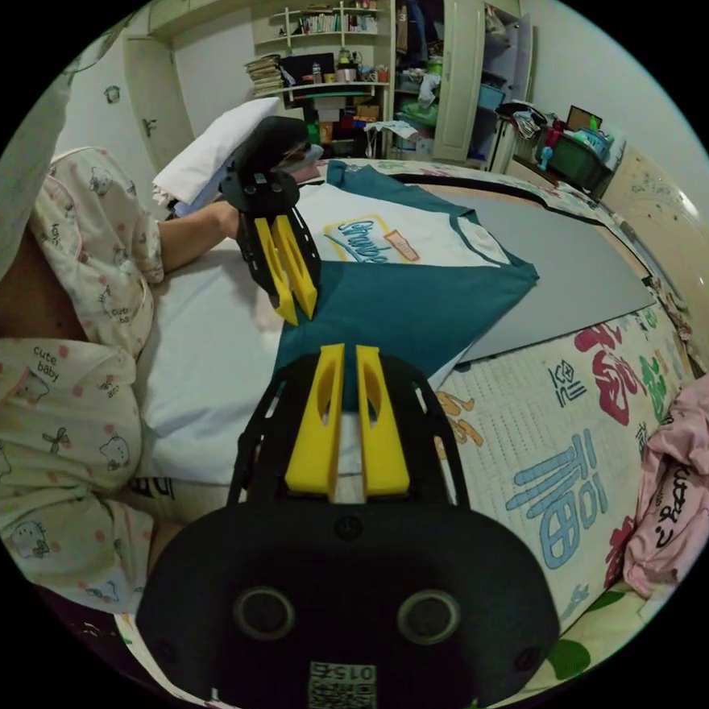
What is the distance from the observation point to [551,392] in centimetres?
38.3

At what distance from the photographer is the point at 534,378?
0.400m

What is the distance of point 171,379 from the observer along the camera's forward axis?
0.394 m

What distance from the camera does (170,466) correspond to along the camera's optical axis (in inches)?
13.11

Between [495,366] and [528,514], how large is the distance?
30.0cm

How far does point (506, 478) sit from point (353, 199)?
0.943 metres

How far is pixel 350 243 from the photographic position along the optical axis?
592 mm

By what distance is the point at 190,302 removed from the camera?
1.641 feet

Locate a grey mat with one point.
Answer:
(577, 267)

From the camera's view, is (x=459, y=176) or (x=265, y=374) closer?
(x=265, y=374)

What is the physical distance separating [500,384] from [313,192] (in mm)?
912

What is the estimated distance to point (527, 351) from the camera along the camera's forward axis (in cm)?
42.9

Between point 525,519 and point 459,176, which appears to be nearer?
point 525,519

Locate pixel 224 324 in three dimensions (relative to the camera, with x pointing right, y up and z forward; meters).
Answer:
(-0.294, 0.069, 0.464)

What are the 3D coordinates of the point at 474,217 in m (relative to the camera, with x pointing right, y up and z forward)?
(0.452, 0.517, 0.699)

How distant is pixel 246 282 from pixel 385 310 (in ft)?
1.172

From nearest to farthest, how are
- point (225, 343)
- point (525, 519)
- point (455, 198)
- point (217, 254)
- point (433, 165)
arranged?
point (525, 519) → point (225, 343) → point (217, 254) → point (455, 198) → point (433, 165)

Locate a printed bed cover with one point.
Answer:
(561, 460)

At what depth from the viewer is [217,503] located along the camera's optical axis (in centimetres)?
32.0
